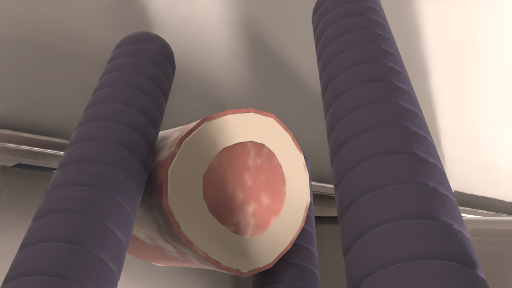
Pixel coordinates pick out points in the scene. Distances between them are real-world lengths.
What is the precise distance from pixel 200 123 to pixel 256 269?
0.034 metres

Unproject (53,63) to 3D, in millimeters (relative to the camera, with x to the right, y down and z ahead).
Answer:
(-75, -30, 180)

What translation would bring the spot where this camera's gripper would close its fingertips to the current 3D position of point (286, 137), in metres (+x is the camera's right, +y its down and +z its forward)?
(0.007, 0.019, -0.022)

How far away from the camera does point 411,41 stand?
0.314 meters

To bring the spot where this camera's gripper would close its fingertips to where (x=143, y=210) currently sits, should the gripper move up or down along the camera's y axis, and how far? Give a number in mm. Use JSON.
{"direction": "down", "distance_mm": 35}

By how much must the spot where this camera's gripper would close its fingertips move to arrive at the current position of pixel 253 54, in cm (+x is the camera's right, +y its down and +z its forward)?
(-0.2, -2.3, 9.7)

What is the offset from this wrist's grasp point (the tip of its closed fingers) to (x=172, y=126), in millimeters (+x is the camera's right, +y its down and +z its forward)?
(-36, 13, 67)

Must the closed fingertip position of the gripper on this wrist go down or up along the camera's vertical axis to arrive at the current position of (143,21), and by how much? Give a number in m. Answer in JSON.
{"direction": "up", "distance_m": 0.031}

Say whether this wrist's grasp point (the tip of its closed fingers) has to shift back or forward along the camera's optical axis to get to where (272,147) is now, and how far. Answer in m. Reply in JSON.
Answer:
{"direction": "back", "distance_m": 0.025}

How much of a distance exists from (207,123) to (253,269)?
0.110 ft

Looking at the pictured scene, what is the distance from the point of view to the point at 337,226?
0.245 meters

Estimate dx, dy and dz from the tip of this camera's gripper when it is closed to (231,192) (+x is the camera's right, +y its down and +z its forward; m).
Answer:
(-0.006, 0.031, -0.034)

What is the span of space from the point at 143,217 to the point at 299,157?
1.56 inches

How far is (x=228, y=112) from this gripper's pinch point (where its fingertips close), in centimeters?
3.4

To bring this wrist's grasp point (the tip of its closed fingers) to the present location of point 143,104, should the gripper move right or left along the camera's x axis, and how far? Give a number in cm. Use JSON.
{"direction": "left", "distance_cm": 2.5}

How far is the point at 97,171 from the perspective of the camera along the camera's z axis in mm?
87

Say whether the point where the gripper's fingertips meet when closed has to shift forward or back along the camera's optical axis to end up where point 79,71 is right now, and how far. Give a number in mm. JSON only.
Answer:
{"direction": "forward", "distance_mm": 46}

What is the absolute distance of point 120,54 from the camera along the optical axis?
117 millimetres

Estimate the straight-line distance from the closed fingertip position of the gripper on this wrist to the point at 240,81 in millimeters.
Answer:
91

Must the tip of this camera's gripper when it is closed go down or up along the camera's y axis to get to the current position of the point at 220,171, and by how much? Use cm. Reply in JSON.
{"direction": "down", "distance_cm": 2.6}
